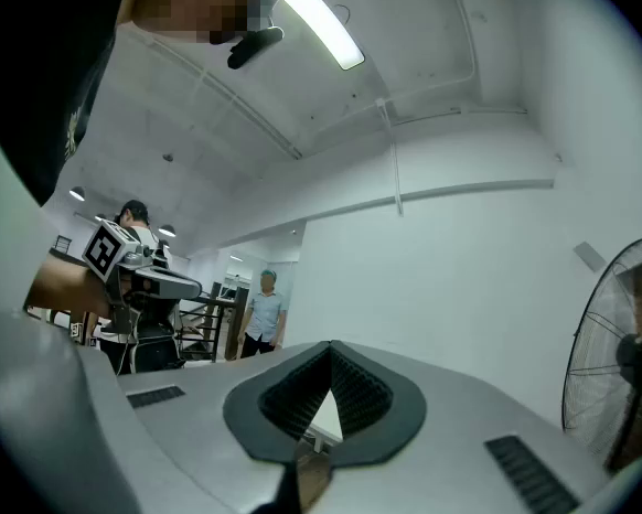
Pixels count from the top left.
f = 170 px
Looking at the point at (201, 130) and the point at (280, 270), the one further back is the point at (280, 270).
From where the picture was taken, the point at (340, 139) is about 6.8ft away.
Looking through the camera, the point at (406, 192) is about 3.9ft away.
Measured point to point, the point at (406, 192) and the point at (331, 261) are 2.9ft apart.
The range from the camera to the point at (331, 261) is 4.9ft.
